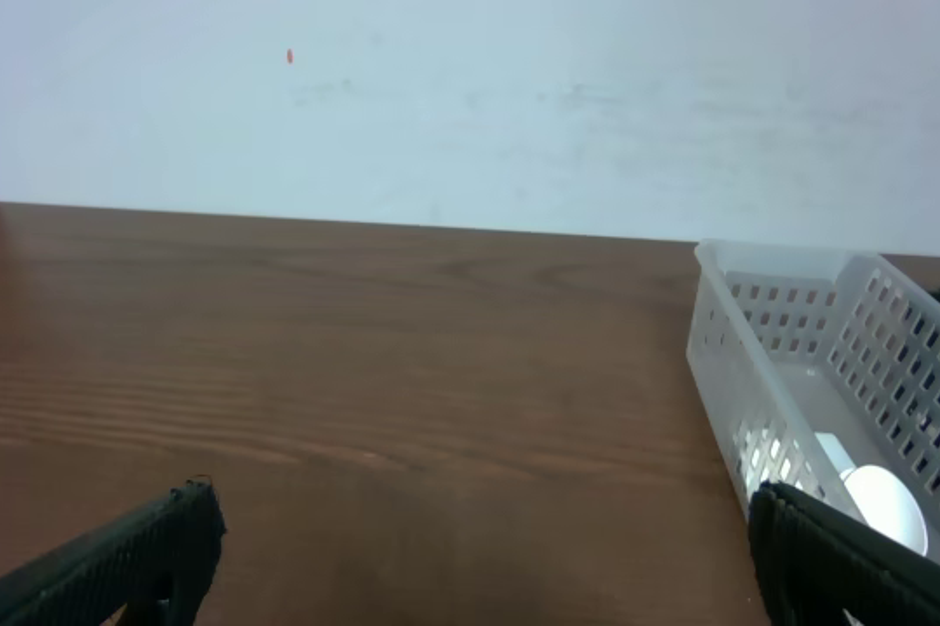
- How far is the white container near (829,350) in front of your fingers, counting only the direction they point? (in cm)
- To be level with the white container near (829,350), the gripper must still advance 29 centimeters.
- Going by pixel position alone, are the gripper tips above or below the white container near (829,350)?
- In the picture, the gripper tips are below the white container near (829,350).
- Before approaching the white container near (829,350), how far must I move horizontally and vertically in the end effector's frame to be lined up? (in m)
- To line the gripper up with the white container near (829,350) in its own frame, it should move 0.26 meters right and 0.13 meters down.
